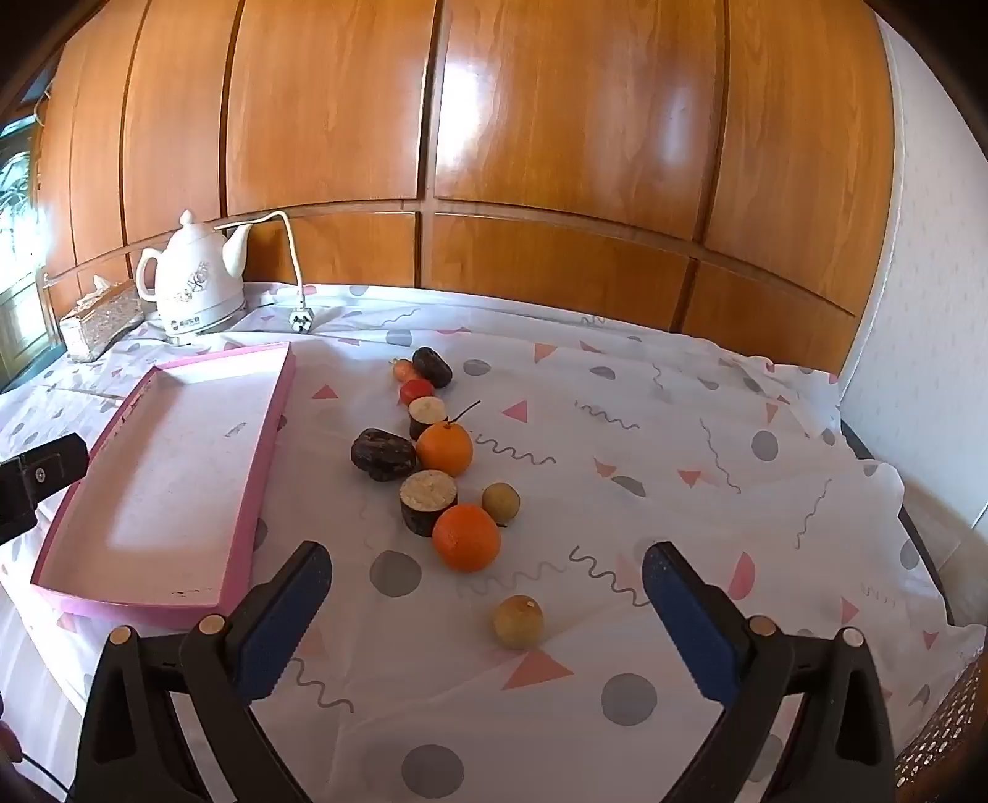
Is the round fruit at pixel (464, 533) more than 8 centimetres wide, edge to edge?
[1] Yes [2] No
2
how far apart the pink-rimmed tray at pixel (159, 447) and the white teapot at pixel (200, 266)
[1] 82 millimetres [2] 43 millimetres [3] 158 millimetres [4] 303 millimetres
4
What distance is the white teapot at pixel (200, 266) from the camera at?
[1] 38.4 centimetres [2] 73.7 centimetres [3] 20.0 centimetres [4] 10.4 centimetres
1
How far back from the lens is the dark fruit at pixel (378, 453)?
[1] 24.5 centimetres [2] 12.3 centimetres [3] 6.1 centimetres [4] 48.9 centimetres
1
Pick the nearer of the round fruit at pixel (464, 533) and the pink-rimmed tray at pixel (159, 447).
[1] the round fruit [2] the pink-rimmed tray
1
